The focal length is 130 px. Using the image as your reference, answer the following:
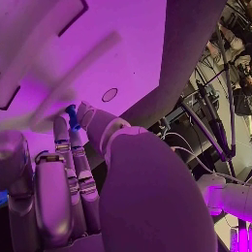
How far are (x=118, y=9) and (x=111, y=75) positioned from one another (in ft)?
0.190

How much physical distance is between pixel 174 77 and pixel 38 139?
284 millimetres

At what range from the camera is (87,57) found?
9.9 centimetres

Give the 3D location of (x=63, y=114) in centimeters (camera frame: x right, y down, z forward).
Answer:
(-6.6, -1.1, 13.0)

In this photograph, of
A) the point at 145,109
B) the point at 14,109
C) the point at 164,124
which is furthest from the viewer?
the point at 164,124

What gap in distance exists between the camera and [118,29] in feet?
0.324

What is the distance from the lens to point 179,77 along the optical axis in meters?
0.301

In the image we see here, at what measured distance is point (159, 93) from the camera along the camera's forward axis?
0.310 metres

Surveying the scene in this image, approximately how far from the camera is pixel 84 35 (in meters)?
0.084

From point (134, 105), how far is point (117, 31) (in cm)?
17.1

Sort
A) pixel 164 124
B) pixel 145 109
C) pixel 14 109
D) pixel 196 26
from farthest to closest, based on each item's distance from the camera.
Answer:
pixel 164 124 → pixel 145 109 → pixel 196 26 → pixel 14 109

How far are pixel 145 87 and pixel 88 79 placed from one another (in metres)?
0.131

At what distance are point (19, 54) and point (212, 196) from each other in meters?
0.538

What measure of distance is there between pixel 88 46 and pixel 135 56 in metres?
0.063

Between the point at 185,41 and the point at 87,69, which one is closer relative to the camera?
the point at 87,69

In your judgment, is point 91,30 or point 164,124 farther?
point 164,124

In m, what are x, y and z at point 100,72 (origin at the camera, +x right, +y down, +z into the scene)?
(-0.023, -0.040, 0.119)

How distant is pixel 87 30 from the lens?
0.269ft

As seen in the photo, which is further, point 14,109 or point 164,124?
point 164,124

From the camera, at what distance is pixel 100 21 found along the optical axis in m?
0.083

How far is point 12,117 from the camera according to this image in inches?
3.39

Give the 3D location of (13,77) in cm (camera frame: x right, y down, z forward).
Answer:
(-5.8, -2.4, 5.2)

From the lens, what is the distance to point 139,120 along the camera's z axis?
400 millimetres
